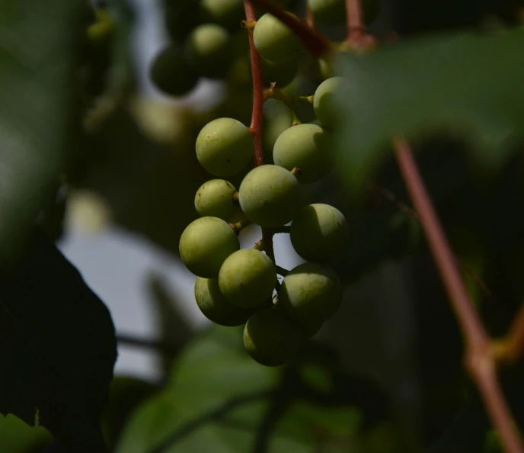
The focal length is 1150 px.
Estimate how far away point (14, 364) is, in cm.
28.2
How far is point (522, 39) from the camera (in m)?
0.22
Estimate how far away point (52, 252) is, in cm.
28.5
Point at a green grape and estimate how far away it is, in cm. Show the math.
Location: (310, 294)
Edges: (298, 323), (322, 266)
Size in the image = sqrt((322 - 298)^2 + (323 - 266)^2) = 62 px
Actual size: about 1.4 cm
Depth = focal length * actual size / size in the image = 1150 * 1.4 / 62 = 26.0 cm
